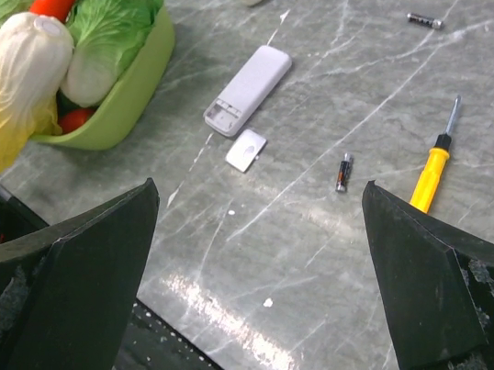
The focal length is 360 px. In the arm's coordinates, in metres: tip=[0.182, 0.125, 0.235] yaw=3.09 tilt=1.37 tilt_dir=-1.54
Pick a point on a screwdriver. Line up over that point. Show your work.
Screwdriver: pixel (425, 190)
Going straight down, the gripper lands at: (356, 272)
Offset right in the image ≈ 0.073 m
Offset up in the image ≈ 0.067 m
Image right, in the arm's axes = (cos(yaw), sin(yaw)) = (cos(3.09), sin(3.09)) = (-0.999, 0.052)
Image up, in the arm's axes = (-sin(yaw), cos(yaw)) = (-0.052, -0.999)
Move = offset right × image right + offset up × image up = 0.073 × (-0.999, 0.052) + 0.067 × (-0.052, -0.999) = (-0.076, -0.063) m
New position = tip + move = (0.182, 0.125) + (-0.076, -0.063) = (0.106, 0.062) m
Distance to move = √((-0.076)² + (-0.063)²) = 0.099 m
Lined up to begin with (within 0.02 m)? 0.099 ≥ 0.02, so no
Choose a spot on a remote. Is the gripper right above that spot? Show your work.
Remote: pixel (262, 72)
Going straight down, the gripper lands at: (356, 272)
Offset right in the image ≈ -0.093 m
Offset up in the image ≈ 0.248 m
Image right, in the arm's axes = (cos(yaw), sin(yaw)) = (cos(3.09), sin(3.09)) = (-0.999, 0.052)
Image up, in the arm's axes = (-sin(yaw), cos(yaw)) = (-0.052, -0.999)
Move = offset right × image right + offset up × image up = -0.093 × (-0.999, 0.052) + 0.248 × (-0.052, -0.999) = (0.080, -0.253) m
New position = tip + move = (0.182, 0.125) + (0.080, -0.253) = (0.262, -0.128) m
Distance to move = √(0.080² + (-0.253)²) = 0.265 m
Lined up (within 0.02 m)? 0.265 ≥ 0.02, so no
